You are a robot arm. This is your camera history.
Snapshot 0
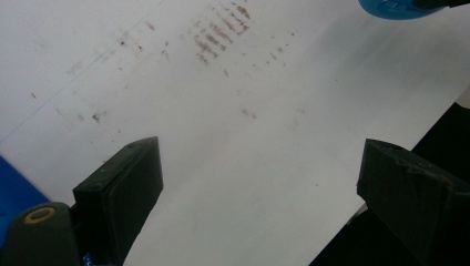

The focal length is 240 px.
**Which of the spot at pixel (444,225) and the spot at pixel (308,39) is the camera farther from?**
The spot at pixel (308,39), it's more distant.

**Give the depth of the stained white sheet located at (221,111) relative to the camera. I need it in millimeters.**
Maybe 244 mm.

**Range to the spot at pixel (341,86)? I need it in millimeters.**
I'd estimate 263 mm.

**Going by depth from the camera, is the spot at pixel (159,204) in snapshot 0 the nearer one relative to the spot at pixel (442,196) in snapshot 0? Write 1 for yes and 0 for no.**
0

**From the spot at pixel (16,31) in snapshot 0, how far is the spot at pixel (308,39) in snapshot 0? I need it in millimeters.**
I get 284 mm.

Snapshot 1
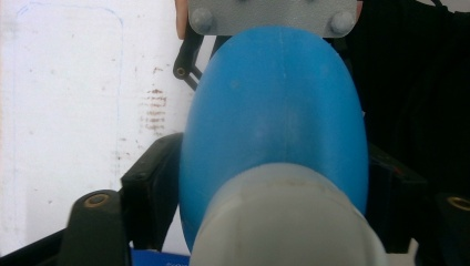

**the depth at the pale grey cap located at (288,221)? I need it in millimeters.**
The pale grey cap located at (288,221) sits about 50 mm away.

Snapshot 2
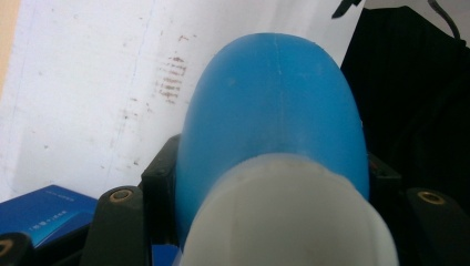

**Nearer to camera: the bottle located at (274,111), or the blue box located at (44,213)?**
The bottle is closer.

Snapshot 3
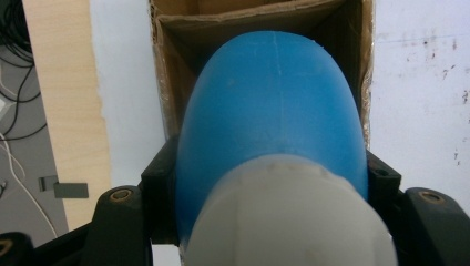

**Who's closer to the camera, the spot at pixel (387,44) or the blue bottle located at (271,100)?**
The blue bottle located at (271,100) sits closer.

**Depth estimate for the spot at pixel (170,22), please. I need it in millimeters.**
Approximately 110 mm.

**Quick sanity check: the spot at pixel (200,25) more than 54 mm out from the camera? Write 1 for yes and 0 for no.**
1

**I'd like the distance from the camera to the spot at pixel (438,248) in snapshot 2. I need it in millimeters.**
Approximately 58 mm.

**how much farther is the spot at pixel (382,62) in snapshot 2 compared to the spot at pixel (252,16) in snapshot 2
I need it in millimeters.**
Something like 66 mm.

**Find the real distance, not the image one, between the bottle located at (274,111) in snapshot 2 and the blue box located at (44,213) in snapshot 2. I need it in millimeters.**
Straight line: 394 mm.

